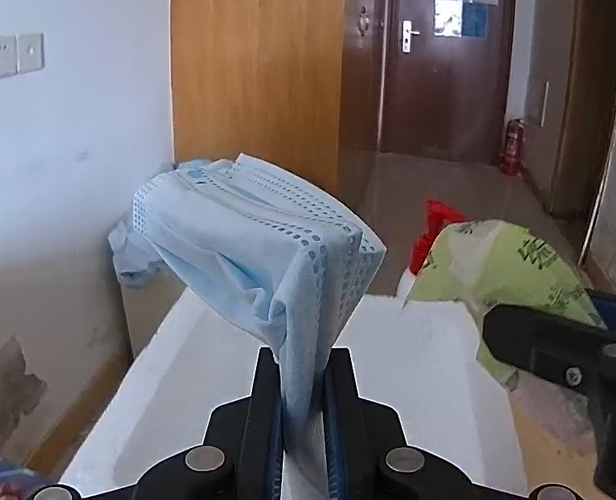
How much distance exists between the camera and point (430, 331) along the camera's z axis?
268 millimetres

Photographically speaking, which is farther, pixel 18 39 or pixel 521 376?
pixel 18 39

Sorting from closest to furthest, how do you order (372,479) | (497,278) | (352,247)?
(372,479)
(352,247)
(497,278)

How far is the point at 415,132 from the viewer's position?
12.825ft

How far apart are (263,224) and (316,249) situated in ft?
0.06

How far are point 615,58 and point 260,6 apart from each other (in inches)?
84.30

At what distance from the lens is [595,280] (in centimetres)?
211.1

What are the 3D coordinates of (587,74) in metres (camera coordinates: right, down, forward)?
(1.644, -1.016, 2.435)

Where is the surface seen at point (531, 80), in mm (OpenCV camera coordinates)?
(1743, -1305, 3413)

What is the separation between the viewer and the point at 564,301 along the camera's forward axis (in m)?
0.13

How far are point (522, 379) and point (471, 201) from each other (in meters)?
3.13

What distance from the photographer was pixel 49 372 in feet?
3.68

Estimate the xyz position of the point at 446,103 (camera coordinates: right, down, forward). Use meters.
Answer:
(1.117, -1.177, 3.760)

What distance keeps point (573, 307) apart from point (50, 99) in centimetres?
116.9

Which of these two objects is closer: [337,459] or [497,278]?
[337,459]

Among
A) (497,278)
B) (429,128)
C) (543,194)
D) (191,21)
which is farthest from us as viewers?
(429,128)

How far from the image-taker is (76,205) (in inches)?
46.64

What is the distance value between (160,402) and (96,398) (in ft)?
4.32

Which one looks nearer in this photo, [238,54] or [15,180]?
[15,180]

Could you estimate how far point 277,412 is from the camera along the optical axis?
0.313 ft

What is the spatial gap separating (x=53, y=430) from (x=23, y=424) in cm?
13.4

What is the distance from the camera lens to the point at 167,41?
4.952 feet

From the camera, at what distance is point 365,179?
2785 mm
